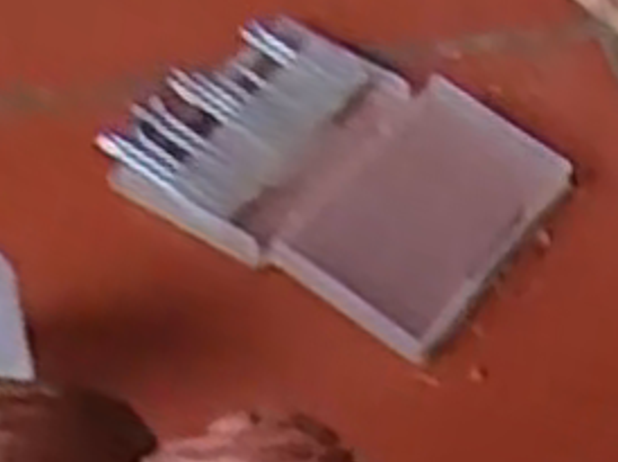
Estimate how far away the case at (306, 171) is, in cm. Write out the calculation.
Edge pixels: (164, 77), (502, 273)
Physical size ~ 13.5 cm
Size in the image = sqrt((502 - 164)**2 + (273 - 77)**2) = 391 px
Focal length ~ 1670 px
Depth = focal length * physical size / size in the image = 1670 * 13.5 / 391 = 57.7 cm
